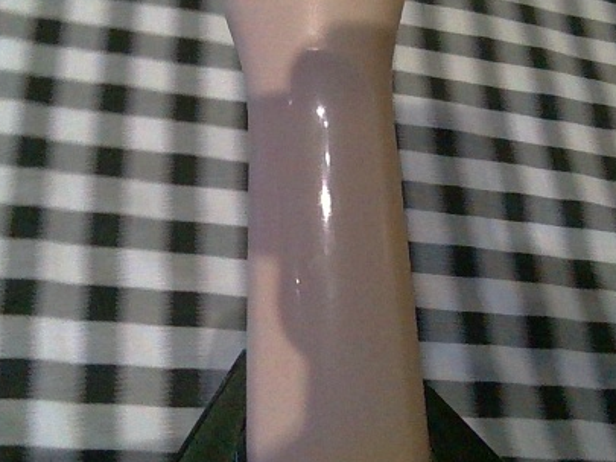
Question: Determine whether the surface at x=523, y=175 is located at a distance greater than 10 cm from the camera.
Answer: Yes.

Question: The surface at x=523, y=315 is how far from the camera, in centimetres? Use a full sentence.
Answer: The distance from the camera to the surface at x=523, y=315 is 18.6 cm.

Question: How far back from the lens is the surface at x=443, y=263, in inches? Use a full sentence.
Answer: Seen from the camera, the surface at x=443, y=263 lies at a depth of 7.3 in.

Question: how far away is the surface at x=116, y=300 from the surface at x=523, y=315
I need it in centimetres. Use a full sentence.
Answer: The surface at x=116, y=300 lies at a distance from the surface at x=523, y=315 of about 11.9 cm.

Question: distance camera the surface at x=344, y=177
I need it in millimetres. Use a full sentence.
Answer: From the lens, the surface at x=344, y=177 is about 85 mm away.

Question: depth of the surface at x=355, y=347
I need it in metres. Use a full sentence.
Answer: From where the picture was taken, the surface at x=355, y=347 is about 0.077 m away.

